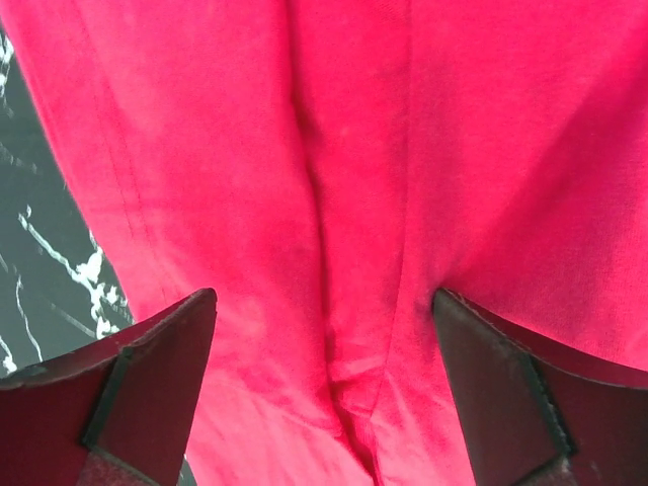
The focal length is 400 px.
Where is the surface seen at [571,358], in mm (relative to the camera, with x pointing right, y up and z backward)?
(51, -23, -82)

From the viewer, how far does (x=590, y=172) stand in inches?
4.48

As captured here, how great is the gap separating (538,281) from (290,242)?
8.5cm

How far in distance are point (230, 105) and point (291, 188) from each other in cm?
3.6

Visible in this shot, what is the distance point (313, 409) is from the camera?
16.4 centimetres

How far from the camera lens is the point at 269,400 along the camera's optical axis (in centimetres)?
17.2

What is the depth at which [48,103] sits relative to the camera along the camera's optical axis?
0.527 ft

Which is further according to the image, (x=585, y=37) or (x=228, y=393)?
(x=228, y=393)

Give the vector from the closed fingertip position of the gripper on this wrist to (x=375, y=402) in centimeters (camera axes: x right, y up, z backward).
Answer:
(2.1, -4.3, -0.9)

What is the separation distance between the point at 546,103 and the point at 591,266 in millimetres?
51

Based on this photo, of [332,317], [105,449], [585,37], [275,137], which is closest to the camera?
[105,449]

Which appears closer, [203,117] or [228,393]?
[203,117]

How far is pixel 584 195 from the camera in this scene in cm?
11.7

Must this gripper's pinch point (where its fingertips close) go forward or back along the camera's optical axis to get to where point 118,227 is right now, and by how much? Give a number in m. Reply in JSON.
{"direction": "forward", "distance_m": 0.022}

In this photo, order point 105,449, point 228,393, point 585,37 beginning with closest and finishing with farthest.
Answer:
point 105,449 < point 585,37 < point 228,393

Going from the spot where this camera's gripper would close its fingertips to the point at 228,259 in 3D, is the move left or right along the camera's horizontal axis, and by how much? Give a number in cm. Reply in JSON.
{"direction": "left", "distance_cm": 3.7}

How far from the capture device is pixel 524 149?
11.5 cm

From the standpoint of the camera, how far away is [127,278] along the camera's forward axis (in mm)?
181

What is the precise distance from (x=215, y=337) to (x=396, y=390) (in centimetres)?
7.9

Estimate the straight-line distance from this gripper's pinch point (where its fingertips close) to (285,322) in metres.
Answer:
0.019

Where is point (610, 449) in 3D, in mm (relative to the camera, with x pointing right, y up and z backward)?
(43, -31, -60)

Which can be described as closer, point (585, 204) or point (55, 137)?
point (585, 204)

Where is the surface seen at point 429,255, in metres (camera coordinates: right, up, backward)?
(0.034, -0.003, -0.133)

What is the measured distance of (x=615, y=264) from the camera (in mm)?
117

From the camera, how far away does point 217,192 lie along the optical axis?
149 millimetres
